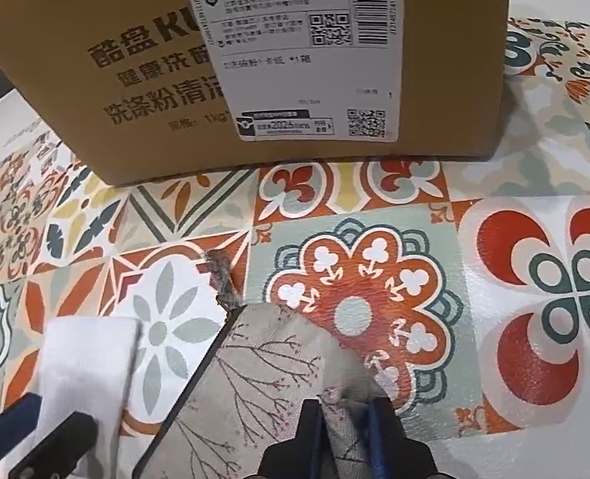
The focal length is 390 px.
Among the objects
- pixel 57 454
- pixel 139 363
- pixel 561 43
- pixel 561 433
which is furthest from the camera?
pixel 561 43

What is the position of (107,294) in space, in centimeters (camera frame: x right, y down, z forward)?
(-10.2, 2.6, 19.2)

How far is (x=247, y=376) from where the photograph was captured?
13.3 centimetres

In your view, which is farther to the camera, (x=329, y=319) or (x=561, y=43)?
(x=561, y=43)

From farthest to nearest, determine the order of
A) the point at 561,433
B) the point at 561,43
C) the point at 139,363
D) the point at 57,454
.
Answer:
the point at 561,43
the point at 139,363
the point at 57,454
the point at 561,433

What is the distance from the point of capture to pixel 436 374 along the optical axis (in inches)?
4.88

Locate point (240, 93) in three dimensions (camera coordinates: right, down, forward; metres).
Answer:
(-0.024, -0.063, 0.158)

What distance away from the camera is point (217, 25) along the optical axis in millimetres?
129

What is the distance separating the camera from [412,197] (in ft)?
0.548

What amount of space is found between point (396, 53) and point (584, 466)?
0.533ft

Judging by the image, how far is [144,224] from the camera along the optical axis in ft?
0.690

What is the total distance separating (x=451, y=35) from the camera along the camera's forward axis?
116mm

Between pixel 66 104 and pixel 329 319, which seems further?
pixel 66 104

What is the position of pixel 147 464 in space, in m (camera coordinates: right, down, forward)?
(-0.062, 0.085, 0.127)

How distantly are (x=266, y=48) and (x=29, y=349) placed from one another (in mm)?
211

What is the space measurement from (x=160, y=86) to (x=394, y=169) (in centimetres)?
11.4

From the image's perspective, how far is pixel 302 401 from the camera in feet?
0.387

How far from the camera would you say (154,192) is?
8.74 inches

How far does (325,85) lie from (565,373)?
0.143 metres

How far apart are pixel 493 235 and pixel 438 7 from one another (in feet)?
0.305

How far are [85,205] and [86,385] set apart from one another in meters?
0.131

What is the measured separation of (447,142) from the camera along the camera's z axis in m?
0.161

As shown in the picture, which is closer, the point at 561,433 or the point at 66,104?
the point at 561,433
